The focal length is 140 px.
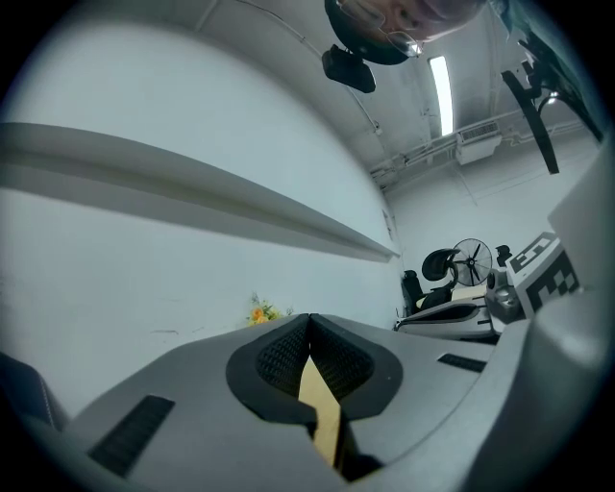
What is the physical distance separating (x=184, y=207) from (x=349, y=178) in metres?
1.48

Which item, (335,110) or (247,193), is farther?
(335,110)

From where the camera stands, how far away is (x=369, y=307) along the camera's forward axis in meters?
1.34

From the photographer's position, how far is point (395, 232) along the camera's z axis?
286.3 cm

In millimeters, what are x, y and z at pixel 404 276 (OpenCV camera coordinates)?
(1945, 644, 2565)

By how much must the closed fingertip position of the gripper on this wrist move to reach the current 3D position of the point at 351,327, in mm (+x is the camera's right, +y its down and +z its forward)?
(21, 1, -25)

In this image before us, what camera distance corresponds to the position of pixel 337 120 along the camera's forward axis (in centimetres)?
167.4

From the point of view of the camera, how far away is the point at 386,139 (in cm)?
201.2

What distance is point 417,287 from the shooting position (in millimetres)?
2311

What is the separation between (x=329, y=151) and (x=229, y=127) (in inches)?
40.78

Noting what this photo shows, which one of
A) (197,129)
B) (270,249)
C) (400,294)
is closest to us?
(197,129)

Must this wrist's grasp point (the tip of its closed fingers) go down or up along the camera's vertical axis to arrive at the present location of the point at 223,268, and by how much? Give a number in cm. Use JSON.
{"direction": "down", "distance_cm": 3.8}

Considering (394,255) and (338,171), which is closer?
(338,171)

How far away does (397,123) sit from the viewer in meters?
1.69

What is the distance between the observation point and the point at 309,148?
0.95m

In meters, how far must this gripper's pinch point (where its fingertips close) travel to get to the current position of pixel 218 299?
0.50

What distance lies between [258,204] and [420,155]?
131.69 inches

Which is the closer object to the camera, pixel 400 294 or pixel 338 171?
pixel 338 171

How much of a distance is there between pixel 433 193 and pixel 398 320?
2.69 metres

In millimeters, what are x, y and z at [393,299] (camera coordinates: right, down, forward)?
(1403, 897, 2075)

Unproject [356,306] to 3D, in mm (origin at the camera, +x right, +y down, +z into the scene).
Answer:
(430, 536, 1163)

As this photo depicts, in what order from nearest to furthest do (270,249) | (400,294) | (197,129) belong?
1. (197,129)
2. (270,249)
3. (400,294)

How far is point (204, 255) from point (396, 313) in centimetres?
269.0

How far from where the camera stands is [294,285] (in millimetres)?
731

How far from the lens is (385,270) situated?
2059 millimetres

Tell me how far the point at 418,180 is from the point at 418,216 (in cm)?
91.6

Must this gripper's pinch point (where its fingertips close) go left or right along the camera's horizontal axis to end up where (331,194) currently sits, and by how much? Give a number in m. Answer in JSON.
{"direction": "right", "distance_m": 0.159}
